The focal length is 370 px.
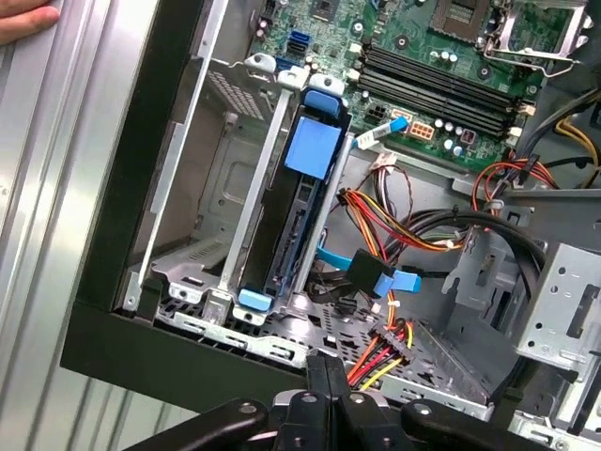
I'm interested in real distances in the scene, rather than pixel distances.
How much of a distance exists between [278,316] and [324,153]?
4.11 inches

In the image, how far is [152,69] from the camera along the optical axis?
0.547 feet

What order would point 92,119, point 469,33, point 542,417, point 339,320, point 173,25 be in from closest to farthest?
point 173,25 → point 542,417 → point 339,320 → point 469,33 → point 92,119

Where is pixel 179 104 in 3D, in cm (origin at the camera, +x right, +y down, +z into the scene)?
(-5.7, -5.9, 17.3)

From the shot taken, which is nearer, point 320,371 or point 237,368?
point 320,371

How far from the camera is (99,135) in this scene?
1.122ft

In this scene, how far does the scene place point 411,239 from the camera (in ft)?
0.894

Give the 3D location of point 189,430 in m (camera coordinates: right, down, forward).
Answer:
(-0.028, 0.051, 0.093)

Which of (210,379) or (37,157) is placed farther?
(37,157)

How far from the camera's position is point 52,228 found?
0.351 metres

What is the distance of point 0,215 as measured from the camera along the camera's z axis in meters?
0.348

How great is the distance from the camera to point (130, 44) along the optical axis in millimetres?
334

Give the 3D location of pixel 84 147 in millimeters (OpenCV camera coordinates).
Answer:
(-201, -77, 343)

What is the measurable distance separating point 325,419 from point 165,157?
0.443ft

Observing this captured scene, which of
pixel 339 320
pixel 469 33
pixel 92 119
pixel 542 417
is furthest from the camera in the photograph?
pixel 92 119

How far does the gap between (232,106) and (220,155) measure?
0.055 m

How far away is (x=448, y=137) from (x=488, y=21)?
10.2 centimetres

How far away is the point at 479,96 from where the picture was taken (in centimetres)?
31.2

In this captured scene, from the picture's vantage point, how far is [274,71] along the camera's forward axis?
18.2 centimetres

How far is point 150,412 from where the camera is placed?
37.0 cm

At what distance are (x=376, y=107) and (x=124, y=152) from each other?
213mm

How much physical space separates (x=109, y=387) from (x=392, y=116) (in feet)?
1.227

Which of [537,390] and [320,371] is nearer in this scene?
[320,371]
